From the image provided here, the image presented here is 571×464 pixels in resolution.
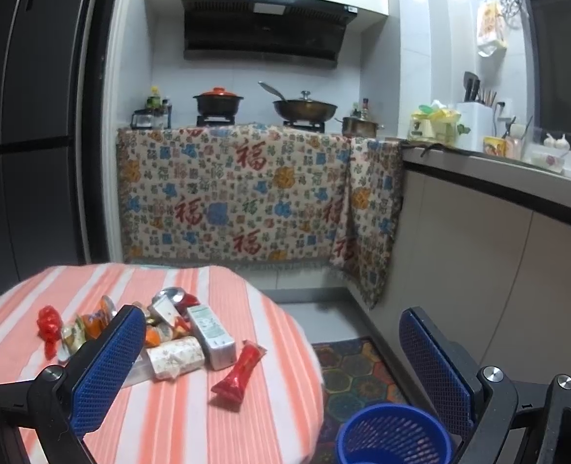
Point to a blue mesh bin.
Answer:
[385,456]

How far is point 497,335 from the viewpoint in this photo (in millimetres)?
532

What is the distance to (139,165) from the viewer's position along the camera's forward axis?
1082mm

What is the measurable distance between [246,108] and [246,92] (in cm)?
9.3

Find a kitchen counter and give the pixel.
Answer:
(542, 241)

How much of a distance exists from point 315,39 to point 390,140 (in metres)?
0.867

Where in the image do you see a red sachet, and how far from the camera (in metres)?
[237,372], 0.372 metres

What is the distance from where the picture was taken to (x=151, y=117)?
46.02 inches

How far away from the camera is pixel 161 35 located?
1.390 metres

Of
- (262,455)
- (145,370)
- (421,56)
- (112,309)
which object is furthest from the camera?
(421,56)

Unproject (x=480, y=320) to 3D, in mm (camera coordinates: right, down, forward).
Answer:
(472, 217, 595)

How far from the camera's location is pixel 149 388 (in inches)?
13.76

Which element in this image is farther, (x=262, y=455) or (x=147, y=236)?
(x=147, y=236)

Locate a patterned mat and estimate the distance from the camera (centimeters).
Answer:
(351,378), 99.0 centimeters

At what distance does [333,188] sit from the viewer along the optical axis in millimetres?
1259

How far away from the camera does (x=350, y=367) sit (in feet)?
3.442

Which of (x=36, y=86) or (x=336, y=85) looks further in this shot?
(x=336, y=85)

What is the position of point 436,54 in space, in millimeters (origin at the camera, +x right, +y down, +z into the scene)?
(783, -890, 1199)

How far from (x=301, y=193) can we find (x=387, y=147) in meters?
0.406

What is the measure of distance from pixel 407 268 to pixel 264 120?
1.194 meters

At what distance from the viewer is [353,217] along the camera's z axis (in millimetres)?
1200
